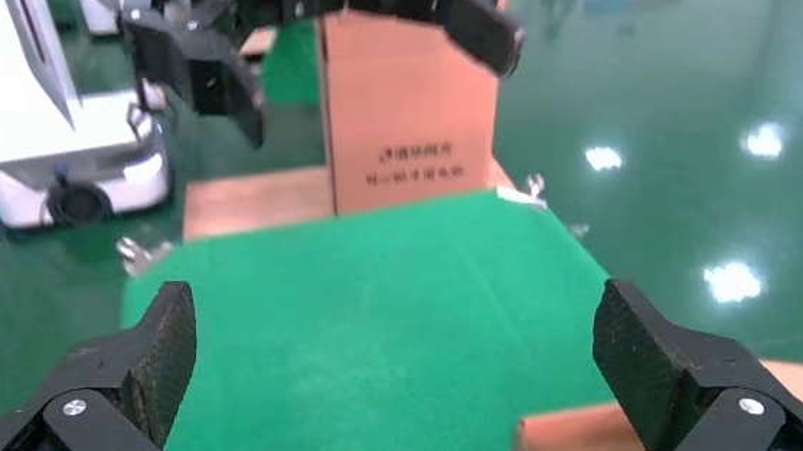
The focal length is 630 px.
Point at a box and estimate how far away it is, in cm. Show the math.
Position in the image: (411, 92)
Edge pixels: (325, 114), (496, 101)
Size in pixels = √((496 - 325)² + (114 - 101)²) = 171 px
Physical size ≈ 38.3 cm
Distance from the camera = focal length × physical size / size in pixels = 630 × 38.3 / 171 = 141.1 cm
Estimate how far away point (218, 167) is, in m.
2.216
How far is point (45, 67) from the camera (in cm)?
185.9
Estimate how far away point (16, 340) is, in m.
1.655
